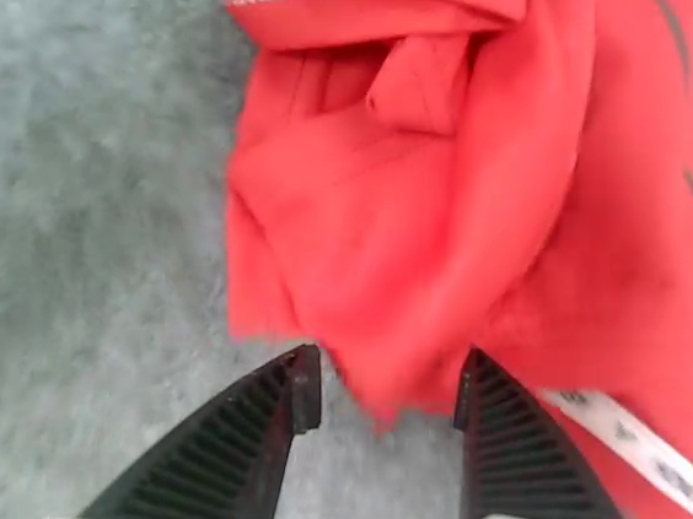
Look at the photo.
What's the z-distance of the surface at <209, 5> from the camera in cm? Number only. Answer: 15
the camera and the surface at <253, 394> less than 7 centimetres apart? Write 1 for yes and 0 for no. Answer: 0
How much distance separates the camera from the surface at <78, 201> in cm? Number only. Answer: 15
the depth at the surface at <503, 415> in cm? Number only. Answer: 10
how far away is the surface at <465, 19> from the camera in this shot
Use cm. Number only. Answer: 12
